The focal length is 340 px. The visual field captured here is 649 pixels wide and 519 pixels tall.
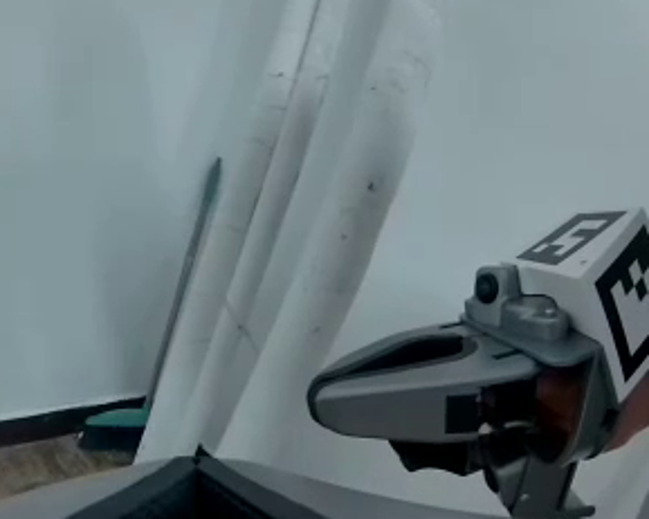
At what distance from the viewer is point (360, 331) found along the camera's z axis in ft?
2.05

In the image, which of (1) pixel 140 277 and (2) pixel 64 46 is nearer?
(2) pixel 64 46

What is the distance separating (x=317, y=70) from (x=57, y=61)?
43.6cm

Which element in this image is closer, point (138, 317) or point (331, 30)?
point (331, 30)

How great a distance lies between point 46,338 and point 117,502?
0.70 meters

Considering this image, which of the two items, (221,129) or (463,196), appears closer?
(463,196)

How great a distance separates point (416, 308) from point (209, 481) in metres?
0.55

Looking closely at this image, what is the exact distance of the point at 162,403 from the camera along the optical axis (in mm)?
520

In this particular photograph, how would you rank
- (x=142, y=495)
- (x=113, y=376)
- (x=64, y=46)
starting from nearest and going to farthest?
(x=142, y=495), (x=64, y=46), (x=113, y=376)

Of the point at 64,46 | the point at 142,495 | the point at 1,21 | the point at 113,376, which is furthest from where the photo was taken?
the point at 113,376

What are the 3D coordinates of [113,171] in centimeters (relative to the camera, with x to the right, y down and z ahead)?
(-39.6, -18.5, 56.7)

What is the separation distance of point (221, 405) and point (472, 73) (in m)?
0.71

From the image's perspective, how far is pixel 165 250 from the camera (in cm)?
71.9

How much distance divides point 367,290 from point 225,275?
260 millimetres

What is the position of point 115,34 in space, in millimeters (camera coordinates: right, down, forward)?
(-345, -437, 493)

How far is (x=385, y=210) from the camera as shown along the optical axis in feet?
1.38

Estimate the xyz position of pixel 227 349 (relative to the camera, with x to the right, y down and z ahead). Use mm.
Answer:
(-138, 134, 479)

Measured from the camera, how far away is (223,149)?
78.3 centimetres

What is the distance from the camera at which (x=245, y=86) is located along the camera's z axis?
0.79 meters

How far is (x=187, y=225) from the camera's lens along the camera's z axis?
75.2 cm

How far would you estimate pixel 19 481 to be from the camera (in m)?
0.34

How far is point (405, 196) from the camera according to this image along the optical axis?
2.056 feet

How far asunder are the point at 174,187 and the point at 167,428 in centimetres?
51.2
